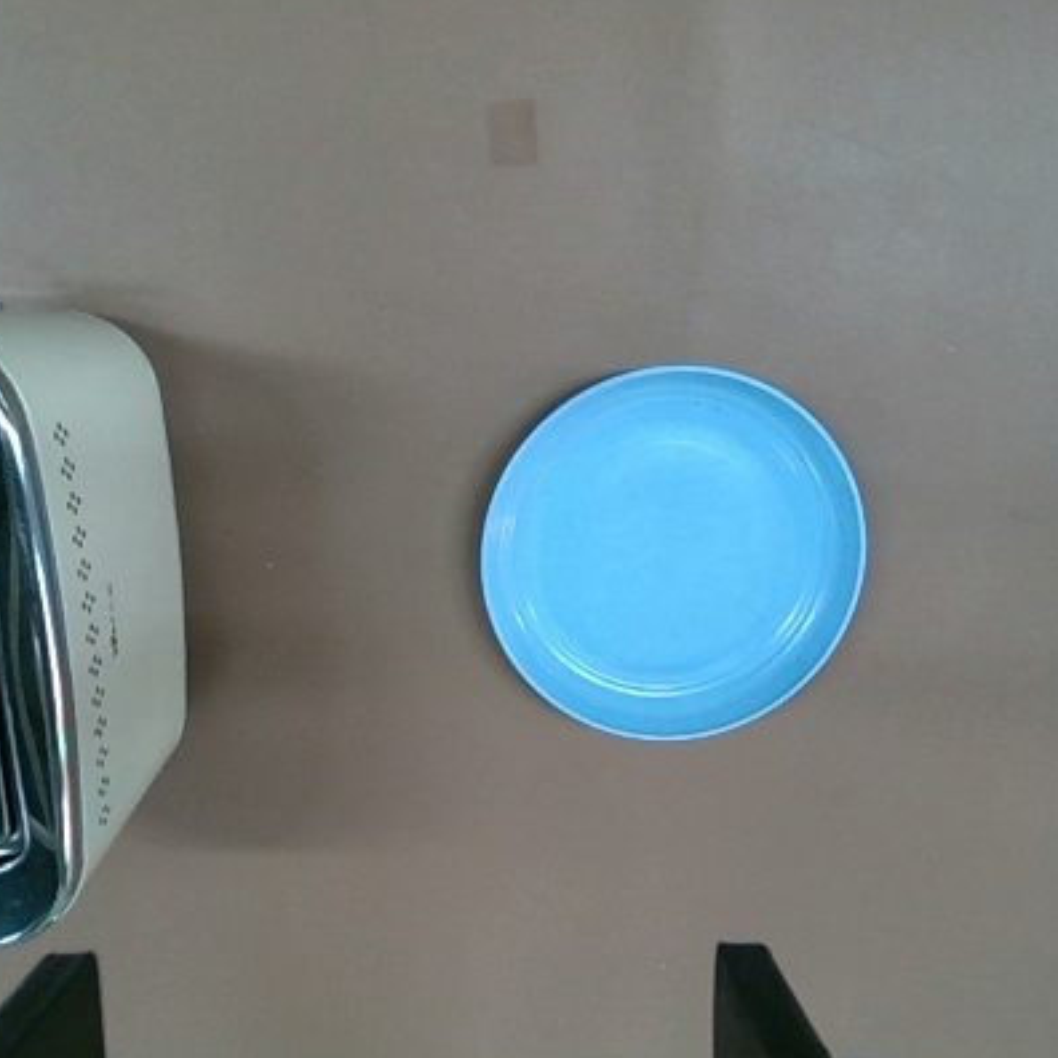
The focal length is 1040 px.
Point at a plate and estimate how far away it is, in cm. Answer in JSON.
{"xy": [671, 557], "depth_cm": 55.0}
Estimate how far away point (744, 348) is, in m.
0.528
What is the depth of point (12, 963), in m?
0.614
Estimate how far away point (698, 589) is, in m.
0.554
